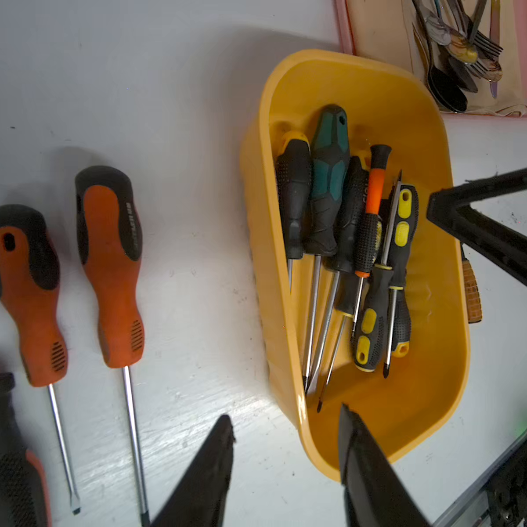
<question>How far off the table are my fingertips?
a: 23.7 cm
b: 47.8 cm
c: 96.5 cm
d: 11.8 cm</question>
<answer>d</answer>
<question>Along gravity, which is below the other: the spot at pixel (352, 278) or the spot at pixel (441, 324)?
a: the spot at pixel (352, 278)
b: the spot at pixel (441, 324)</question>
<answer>a</answer>
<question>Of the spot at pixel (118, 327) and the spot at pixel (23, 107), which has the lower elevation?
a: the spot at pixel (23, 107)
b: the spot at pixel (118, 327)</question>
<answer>a</answer>
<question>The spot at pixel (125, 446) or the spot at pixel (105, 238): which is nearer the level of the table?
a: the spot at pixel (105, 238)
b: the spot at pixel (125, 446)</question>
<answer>b</answer>
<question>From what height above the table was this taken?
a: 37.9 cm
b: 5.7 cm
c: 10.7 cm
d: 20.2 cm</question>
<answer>d</answer>
